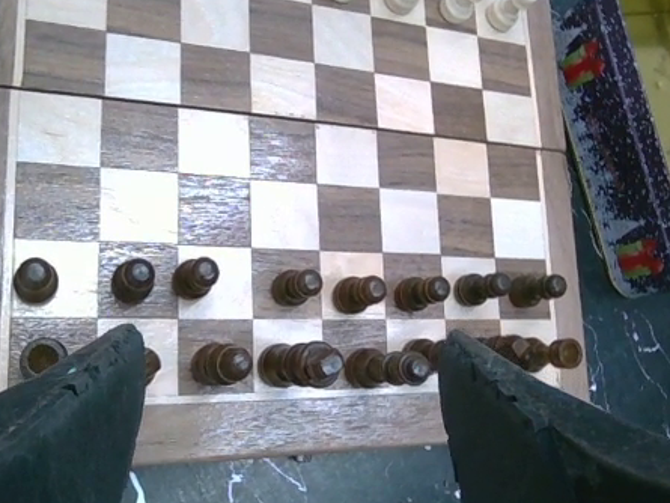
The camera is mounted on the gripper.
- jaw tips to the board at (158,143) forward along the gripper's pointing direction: 12.5 cm.
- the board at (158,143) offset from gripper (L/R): 5.5 cm to the left.
